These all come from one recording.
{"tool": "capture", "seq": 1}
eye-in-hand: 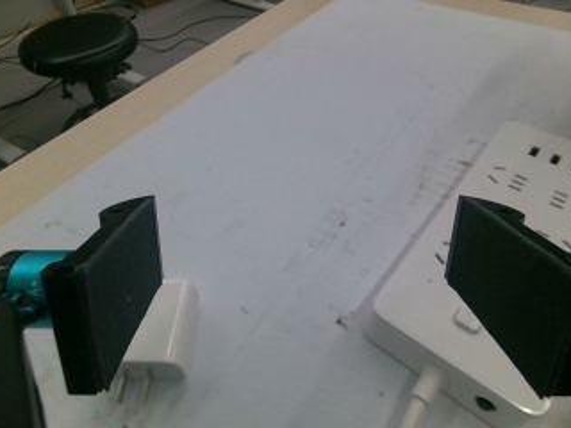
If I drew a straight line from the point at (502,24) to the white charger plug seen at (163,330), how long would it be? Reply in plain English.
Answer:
Just about 54.1 cm.
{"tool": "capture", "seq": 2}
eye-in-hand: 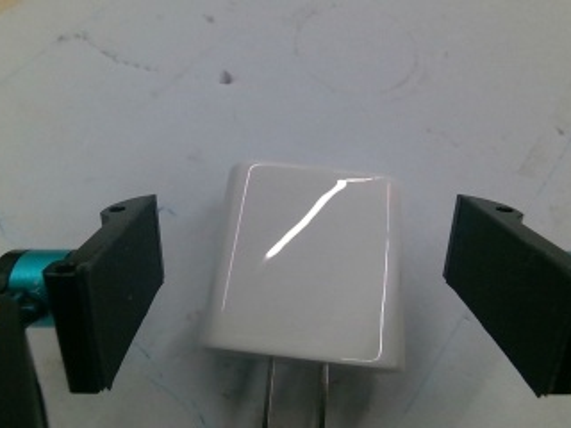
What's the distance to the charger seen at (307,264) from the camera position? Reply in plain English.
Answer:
9.3 cm from the camera.
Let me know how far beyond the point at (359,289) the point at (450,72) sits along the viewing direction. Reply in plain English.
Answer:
Estimated 6.4 cm.
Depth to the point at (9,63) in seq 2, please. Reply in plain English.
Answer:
It's 14.5 cm away.
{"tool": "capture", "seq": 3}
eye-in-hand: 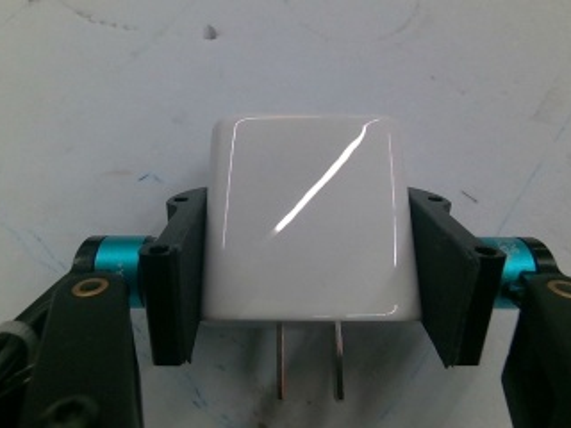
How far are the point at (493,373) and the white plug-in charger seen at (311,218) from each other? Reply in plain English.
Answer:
6.4 cm
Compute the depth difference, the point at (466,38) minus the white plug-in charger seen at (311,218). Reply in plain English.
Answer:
Something like 5.6 cm.
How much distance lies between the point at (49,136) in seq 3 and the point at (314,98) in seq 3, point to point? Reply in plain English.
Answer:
I'd say 8.7 cm.
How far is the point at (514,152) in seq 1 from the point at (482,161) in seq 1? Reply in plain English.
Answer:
roughly 2.7 cm
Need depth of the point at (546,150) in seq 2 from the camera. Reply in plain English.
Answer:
About 14.4 cm from the camera.
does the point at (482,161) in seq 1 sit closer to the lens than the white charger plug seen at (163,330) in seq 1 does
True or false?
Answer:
False.
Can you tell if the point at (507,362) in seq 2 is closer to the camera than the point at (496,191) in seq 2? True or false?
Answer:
True.
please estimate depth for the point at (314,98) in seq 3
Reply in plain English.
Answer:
Close to 12.7 cm.
